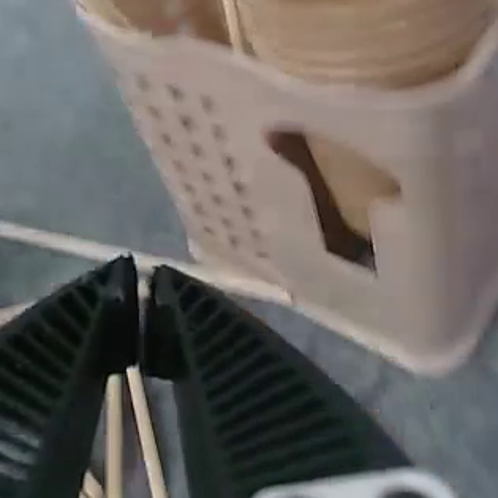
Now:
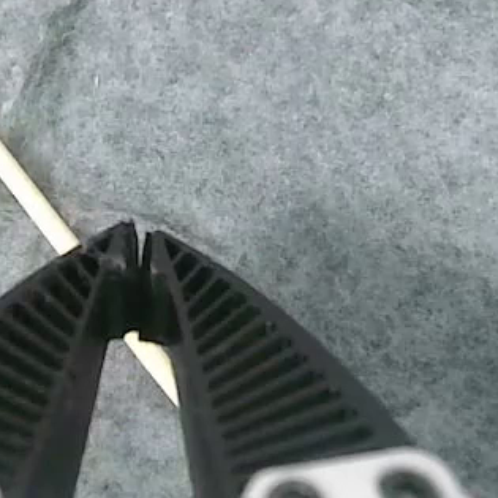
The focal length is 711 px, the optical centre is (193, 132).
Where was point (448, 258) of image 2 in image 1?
out of view
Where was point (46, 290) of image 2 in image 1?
on the gripper
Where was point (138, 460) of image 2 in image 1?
out of view
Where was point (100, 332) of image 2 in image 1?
on the gripper
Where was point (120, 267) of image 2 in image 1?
on the gripper
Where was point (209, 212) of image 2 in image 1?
out of view
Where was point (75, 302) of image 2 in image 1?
on the gripper
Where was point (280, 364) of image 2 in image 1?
on the gripper
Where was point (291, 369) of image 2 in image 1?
on the gripper
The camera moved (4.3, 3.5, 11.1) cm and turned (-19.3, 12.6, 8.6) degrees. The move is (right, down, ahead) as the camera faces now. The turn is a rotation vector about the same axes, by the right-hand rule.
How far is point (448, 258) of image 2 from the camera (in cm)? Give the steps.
In image 1: out of view, so can't triangulate
Estimated depth ≈ 16.1 cm
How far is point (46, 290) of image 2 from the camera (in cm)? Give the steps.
In image 1: it moves with the camera, so can't triangulate
Estimated depth ≈ 10.8 cm
